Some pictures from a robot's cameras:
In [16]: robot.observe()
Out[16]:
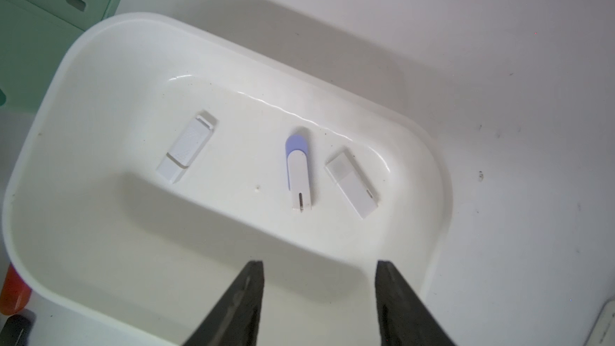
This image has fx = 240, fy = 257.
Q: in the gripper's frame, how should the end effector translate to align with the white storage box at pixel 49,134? Left by 17.1 cm, up by 2.3 cm
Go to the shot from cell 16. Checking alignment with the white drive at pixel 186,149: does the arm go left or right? Left
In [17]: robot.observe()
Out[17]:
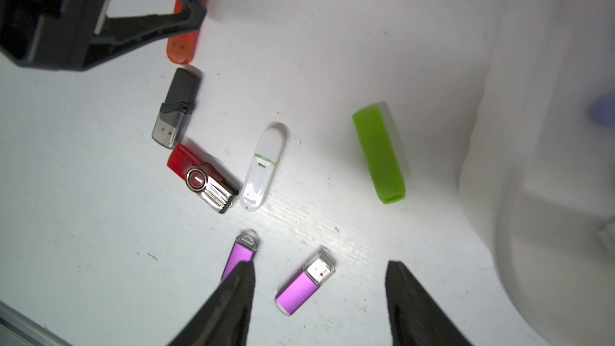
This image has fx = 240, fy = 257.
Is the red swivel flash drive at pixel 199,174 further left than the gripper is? Yes
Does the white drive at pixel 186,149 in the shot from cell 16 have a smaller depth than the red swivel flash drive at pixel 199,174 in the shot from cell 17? No
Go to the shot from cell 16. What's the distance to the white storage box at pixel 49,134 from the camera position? Roughly 15.2 cm
